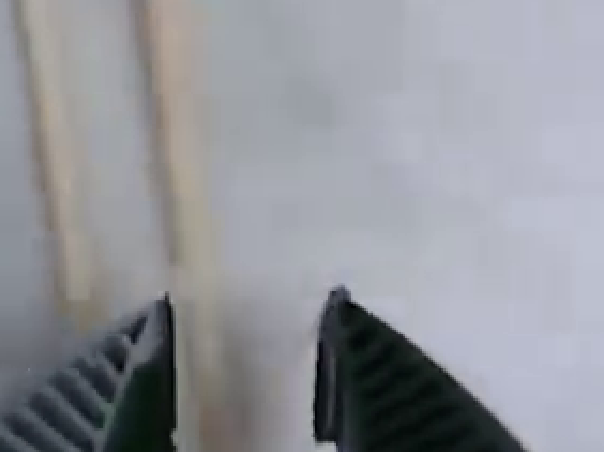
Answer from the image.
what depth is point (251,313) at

6.2 in.

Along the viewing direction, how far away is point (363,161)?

5.8 in.

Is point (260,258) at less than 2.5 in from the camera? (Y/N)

N.

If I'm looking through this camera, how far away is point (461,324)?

6.1 in.

